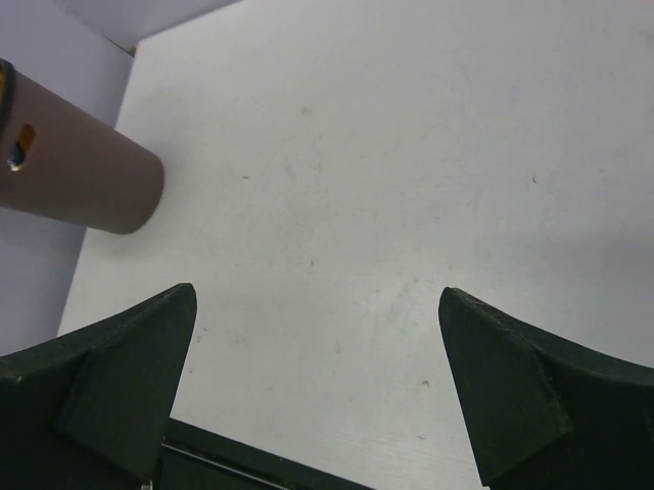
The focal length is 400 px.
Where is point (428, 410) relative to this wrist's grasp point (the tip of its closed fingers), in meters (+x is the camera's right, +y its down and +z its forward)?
(0.100, 0.138, 0.226)

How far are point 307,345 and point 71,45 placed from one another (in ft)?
2.572

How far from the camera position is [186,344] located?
14.0 cm

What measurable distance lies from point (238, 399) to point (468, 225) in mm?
336

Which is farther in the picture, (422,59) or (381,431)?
(422,59)

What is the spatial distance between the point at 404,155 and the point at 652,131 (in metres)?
0.226

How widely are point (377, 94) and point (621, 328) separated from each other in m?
0.360

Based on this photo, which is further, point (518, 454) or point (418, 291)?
point (418, 291)

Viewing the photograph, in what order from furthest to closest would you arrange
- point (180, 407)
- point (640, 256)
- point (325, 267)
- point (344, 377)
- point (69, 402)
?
1. point (180, 407)
2. point (325, 267)
3. point (344, 377)
4. point (640, 256)
5. point (69, 402)

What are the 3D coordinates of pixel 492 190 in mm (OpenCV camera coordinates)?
(167, -53, 401)

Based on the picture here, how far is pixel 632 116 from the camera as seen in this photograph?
0.355 metres

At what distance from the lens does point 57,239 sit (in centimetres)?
77.2

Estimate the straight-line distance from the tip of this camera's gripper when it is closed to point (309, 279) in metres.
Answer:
0.335

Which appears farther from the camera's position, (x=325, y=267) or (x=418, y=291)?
(x=325, y=267)

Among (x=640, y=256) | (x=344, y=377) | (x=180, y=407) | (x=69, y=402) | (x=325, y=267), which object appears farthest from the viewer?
(x=180, y=407)

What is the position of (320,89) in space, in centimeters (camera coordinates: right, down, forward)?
(-0.6, -21.4, 55.6)

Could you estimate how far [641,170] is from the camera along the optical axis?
0.341 meters

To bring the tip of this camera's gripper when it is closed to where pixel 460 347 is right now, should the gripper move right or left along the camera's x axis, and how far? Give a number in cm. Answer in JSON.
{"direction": "right", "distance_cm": 4.6}

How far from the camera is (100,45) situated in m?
0.847

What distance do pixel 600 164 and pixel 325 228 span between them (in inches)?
11.23

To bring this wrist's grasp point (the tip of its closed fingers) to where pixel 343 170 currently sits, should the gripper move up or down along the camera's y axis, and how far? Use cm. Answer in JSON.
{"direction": "up", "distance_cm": 10.9}

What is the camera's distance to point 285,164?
1.807ft

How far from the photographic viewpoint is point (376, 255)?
1.462ft

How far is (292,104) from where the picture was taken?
1.889ft

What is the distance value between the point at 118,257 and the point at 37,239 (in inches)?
7.37

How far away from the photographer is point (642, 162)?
342 mm

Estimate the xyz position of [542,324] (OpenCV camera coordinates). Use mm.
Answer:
(189, 70, 348)
